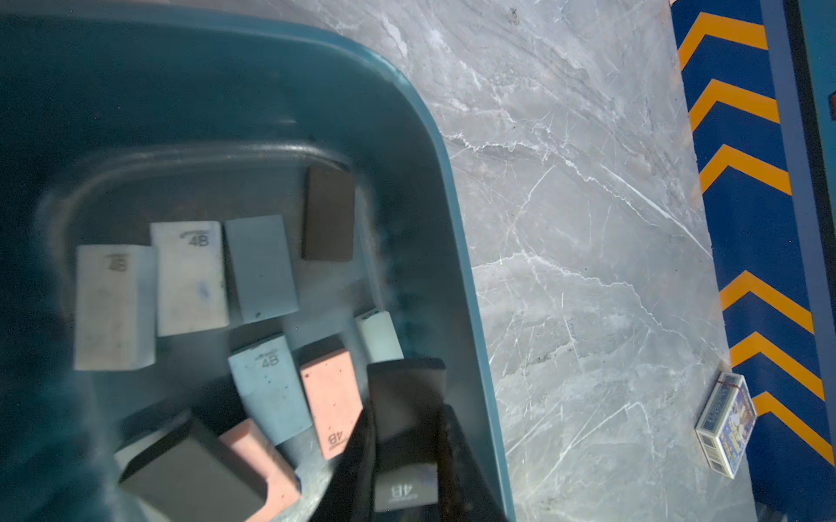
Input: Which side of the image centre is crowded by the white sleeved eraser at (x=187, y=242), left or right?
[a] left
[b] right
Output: a
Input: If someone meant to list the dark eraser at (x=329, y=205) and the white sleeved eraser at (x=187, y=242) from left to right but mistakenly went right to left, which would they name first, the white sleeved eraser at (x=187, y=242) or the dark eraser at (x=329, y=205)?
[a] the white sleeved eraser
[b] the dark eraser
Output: b
